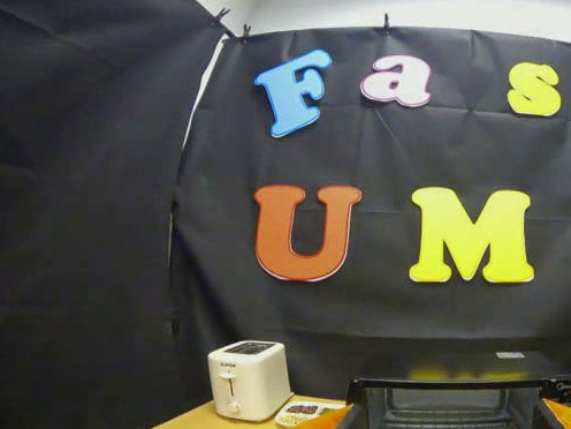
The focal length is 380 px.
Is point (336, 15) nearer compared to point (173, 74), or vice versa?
point (173, 74)

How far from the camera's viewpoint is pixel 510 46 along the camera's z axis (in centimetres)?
96.6

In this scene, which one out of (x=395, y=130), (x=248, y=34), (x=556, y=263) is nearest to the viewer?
(x=556, y=263)

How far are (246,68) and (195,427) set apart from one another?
3.772 feet

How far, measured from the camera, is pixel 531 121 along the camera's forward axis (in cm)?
87.3

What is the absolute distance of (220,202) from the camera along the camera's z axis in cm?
106.2

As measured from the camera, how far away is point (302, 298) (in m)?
0.929

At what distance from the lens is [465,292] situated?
782 mm

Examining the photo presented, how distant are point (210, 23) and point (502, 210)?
119.3cm

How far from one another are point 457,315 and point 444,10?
130.8 cm

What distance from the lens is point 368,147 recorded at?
987mm

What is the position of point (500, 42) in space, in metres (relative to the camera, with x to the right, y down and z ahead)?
(0.642, -0.702, 0.979)

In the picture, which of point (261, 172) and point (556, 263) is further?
point (261, 172)

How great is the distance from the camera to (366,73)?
1066 millimetres

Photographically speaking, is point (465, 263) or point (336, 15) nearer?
point (465, 263)

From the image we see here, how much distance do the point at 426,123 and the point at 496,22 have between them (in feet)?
2.236

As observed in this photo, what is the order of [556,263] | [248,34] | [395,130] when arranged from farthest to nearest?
[248,34], [395,130], [556,263]

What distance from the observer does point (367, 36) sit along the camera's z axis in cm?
111.3

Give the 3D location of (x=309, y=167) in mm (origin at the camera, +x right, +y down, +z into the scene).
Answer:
(61, -145, 1028)

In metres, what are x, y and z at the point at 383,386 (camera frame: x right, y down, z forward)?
(0.104, 0.237, 0.393)

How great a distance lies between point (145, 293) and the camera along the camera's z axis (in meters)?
0.933

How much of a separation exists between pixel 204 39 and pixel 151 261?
79.6 cm

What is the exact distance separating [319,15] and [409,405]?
5.125ft
